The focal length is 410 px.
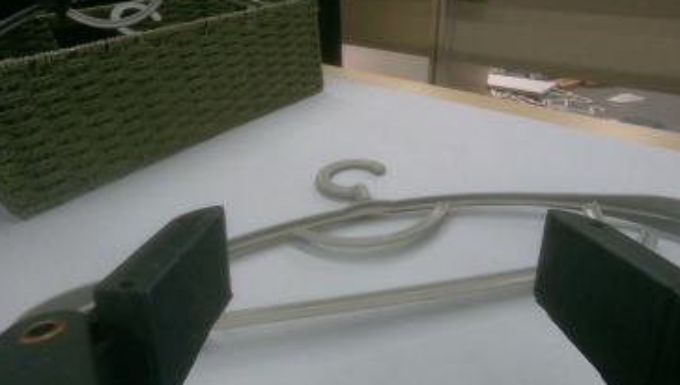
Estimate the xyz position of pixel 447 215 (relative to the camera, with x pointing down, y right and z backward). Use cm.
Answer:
(1.8, 8.1, -30.4)

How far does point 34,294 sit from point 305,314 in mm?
186

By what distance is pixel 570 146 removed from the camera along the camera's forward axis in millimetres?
374

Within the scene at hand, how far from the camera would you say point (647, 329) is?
2.75 inches

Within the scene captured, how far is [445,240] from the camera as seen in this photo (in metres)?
0.282

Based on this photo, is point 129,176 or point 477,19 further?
point 477,19

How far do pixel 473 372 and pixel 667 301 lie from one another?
15.2 cm

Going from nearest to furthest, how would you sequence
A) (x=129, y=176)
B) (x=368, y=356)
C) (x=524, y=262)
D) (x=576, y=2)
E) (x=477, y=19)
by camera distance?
(x=368, y=356) < (x=524, y=262) < (x=129, y=176) < (x=576, y=2) < (x=477, y=19)

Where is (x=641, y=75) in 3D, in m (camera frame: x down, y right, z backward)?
(-0.409, 1.056, -1.404)

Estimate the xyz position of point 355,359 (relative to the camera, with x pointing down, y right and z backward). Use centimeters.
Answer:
(8.8, 0.8, -21.1)

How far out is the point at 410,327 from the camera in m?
0.225

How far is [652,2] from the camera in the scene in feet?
4.226

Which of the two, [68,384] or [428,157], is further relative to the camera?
[428,157]

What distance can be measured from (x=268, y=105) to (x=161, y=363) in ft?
1.480

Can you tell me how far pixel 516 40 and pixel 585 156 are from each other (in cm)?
139.0

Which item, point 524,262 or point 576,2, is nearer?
point 524,262

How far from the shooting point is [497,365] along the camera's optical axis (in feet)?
0.660

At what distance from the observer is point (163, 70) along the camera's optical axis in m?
0.390

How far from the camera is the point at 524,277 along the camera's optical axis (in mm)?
237

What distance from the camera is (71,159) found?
13.94 inches

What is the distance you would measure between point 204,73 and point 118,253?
0.209 meters

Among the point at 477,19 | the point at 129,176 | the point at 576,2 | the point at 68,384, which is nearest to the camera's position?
the point at 68,384

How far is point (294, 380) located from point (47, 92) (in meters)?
0.303
